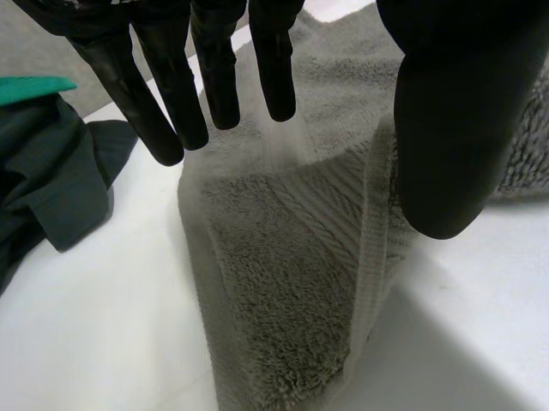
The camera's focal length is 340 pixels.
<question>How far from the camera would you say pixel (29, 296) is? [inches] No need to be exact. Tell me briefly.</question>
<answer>The depth is 9 inches.</answer>
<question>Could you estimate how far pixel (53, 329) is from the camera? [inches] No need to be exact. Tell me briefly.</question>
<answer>Approximately 8 inches.</answer>
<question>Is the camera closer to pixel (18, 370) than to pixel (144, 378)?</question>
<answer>No</answer>
